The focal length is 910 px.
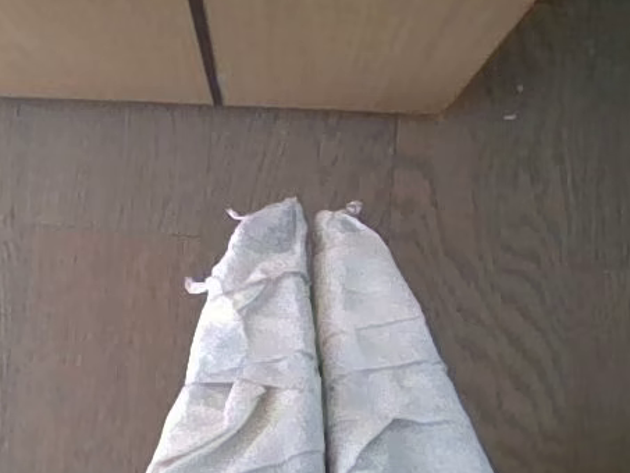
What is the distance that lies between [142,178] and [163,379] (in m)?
0.151

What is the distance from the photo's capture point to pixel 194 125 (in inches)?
26.99

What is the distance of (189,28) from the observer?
0.499m

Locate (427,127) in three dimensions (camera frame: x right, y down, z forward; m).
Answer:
(0.081, -0.081, 0.699)

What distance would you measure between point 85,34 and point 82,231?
0.198 metres

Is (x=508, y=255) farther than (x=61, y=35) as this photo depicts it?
Yes

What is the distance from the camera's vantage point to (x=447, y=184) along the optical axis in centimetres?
69.5

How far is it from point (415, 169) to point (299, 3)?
253 mm

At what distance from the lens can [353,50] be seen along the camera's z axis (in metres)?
0.533

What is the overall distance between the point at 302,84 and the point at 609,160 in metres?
0.250

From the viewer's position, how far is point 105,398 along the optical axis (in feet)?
2.157

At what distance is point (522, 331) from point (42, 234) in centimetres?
36.4

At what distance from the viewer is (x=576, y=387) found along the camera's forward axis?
0.686 m

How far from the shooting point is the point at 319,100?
0.647 meters

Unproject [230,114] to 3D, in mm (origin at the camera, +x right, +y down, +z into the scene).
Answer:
(-66, -92, 689)

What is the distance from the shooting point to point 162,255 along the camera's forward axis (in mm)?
673

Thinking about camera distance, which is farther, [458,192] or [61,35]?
[458,192]

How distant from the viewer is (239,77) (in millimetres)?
599

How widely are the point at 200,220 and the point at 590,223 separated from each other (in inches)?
11.36

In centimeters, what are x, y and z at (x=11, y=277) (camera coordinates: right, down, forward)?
(-22.9, 3.0, 66.2)
